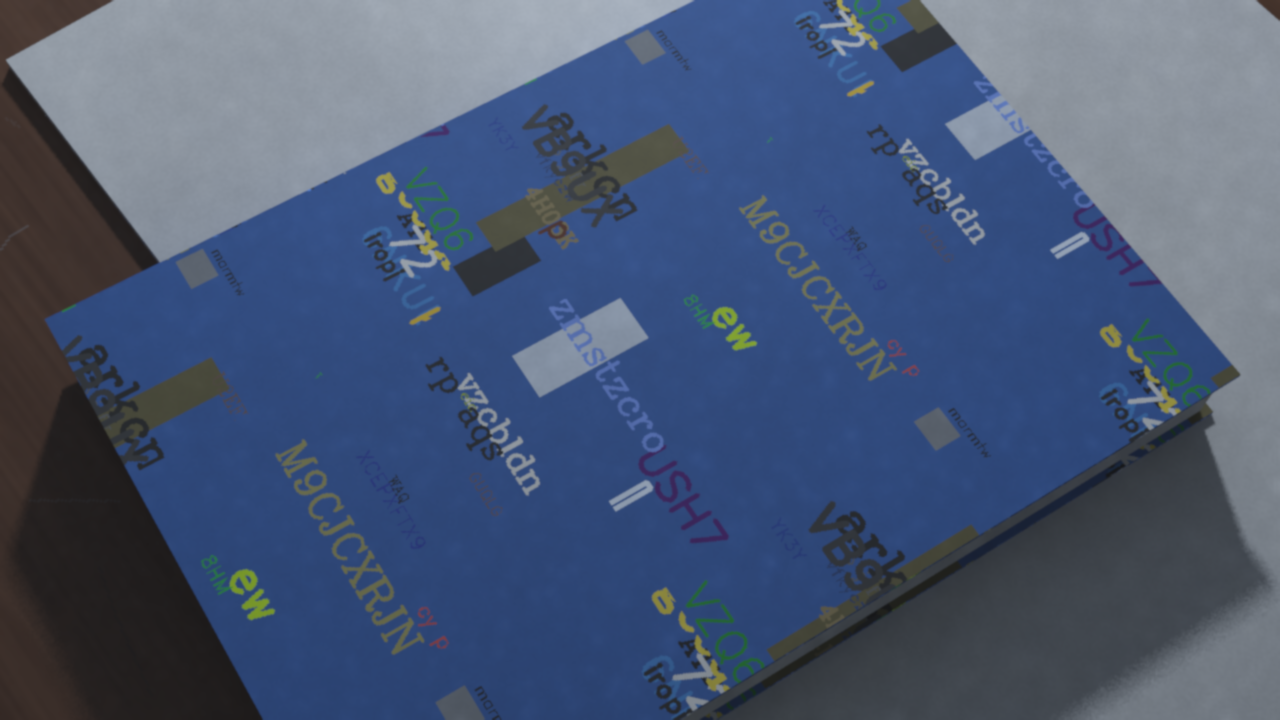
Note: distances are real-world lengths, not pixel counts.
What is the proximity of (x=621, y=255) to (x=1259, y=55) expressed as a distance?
0.148m

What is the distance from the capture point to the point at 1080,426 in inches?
12.61

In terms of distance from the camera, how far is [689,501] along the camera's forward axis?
1.022 ft

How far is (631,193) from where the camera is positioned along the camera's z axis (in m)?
0.340

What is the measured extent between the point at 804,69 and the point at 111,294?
138mm

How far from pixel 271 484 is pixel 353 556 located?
2.0 cm

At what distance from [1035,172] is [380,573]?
14.5 centimetres

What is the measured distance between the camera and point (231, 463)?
0.312 meters

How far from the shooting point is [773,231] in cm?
33.7

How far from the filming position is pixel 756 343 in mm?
326

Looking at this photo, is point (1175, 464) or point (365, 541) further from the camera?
point (1175, 464)

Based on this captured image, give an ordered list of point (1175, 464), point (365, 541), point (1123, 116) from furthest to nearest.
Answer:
point (1123, 116) → point (1175, 464) → point (365, 541)

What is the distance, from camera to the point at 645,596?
304 millimetres

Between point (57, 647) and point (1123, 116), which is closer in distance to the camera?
point (57, 647)

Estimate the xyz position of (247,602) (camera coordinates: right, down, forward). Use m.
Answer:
(-0.065, 0.040, 0.301)

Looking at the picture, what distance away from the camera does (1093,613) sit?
1.058 feet

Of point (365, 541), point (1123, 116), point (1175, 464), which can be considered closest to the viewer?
point (365, 541)

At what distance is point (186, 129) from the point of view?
1.191 ft

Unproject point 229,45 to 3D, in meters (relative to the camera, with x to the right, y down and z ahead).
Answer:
(-0.085, -0.065, 0.373)

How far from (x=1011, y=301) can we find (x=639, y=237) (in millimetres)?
69

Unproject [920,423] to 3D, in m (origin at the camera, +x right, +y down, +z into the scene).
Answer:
(0.050, 0.011, 0.320)

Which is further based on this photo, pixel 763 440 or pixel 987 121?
pixel 987 121

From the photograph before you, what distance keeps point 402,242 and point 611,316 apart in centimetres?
4.1
